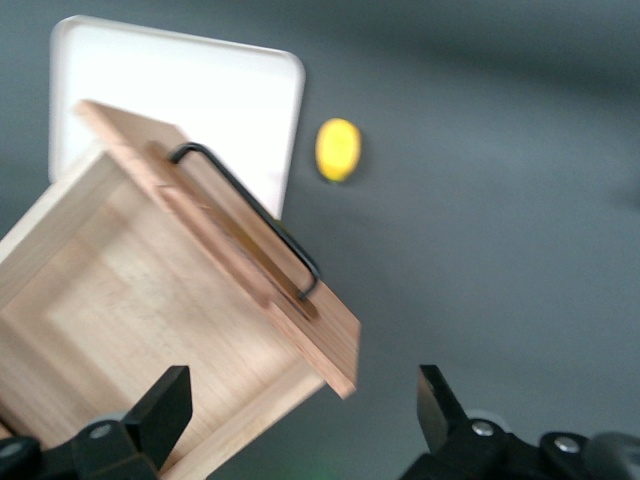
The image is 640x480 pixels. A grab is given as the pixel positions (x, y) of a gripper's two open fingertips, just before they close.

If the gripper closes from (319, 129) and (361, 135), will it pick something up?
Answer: Yes

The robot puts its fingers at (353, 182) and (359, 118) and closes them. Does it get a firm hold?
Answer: No

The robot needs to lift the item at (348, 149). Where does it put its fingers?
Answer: [[316, 151], [363, 151]]

